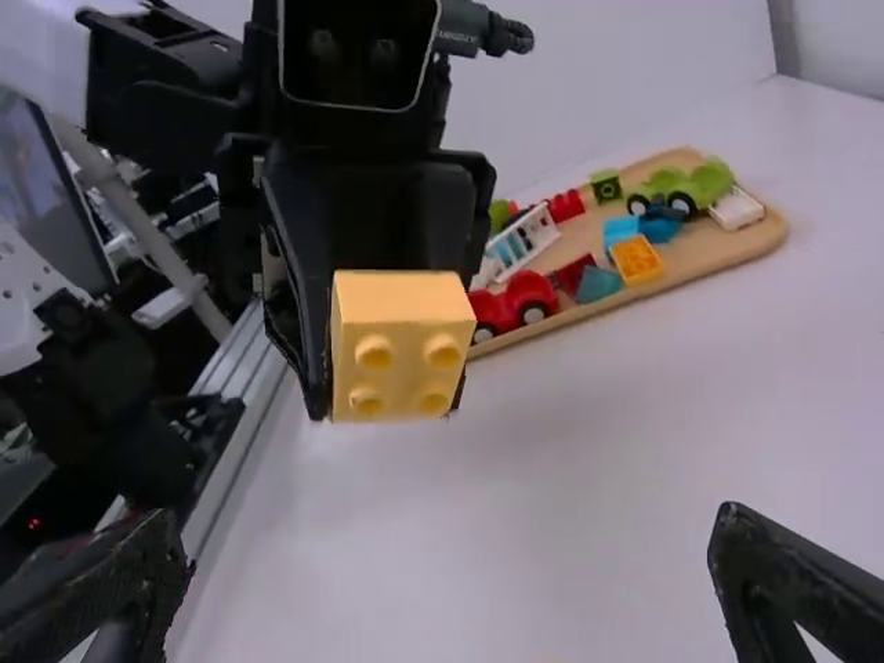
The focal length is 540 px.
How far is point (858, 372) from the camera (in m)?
0.301
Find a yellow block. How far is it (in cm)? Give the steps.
Position in the image: (399, 346)
Endpoints: (403, 271), (403, 419)
Apparent span = 419 - 271 = 148 px
True span ~ 3.7 cm
Distance from the camera = focal length * true span / apparent span = 540 * 3.7 / 148 = 13.5 cm
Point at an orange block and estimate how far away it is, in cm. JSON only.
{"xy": [638, 260], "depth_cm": 44.9}
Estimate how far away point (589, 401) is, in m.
0.380
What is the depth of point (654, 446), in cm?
32.4
